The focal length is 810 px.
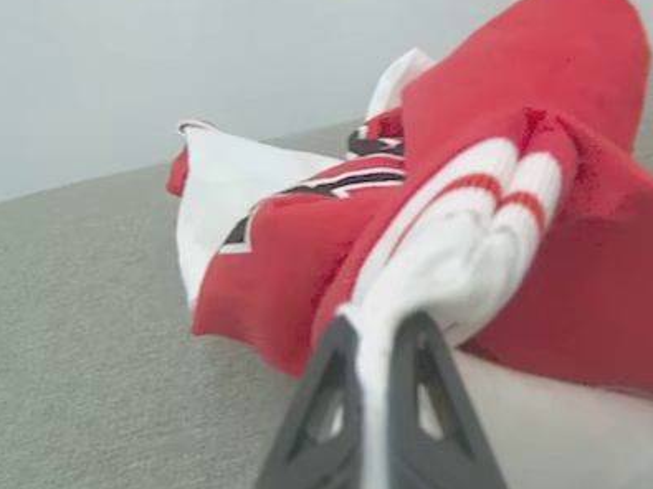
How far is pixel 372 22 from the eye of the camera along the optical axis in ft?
1.952

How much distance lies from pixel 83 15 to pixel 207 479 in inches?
17.06

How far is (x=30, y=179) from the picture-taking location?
0.636 meters

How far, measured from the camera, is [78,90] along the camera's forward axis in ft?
1.991

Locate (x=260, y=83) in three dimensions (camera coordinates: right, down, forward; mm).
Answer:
(-47, -118, 611)

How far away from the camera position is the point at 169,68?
0.603 meters

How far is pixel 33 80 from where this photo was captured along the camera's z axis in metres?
0.602

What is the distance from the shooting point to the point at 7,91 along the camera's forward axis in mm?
604

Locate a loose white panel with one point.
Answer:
(610, 471)

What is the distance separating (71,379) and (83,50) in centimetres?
35.8

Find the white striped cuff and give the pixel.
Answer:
(462, 223)

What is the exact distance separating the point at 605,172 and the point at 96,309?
0.814 feet

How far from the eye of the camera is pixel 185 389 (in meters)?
0.275

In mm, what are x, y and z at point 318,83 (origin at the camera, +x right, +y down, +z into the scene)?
(-5, -119, 613)

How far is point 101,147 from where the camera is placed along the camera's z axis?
2.059ft
